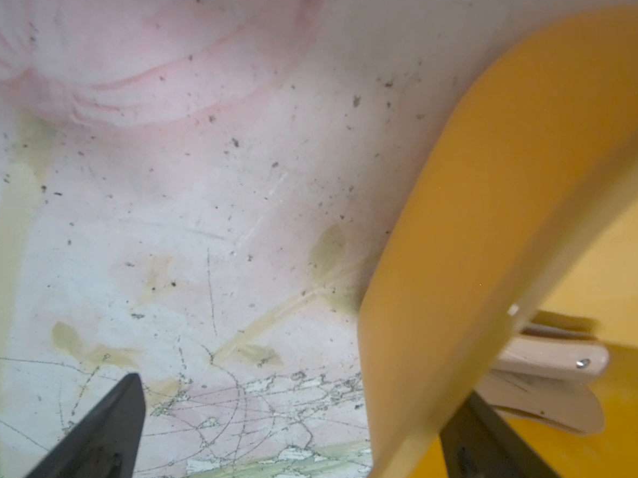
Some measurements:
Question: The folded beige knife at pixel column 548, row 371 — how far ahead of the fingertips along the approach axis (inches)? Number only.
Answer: 1.6

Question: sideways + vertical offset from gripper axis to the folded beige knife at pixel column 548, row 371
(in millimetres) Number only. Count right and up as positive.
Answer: (106, -43)

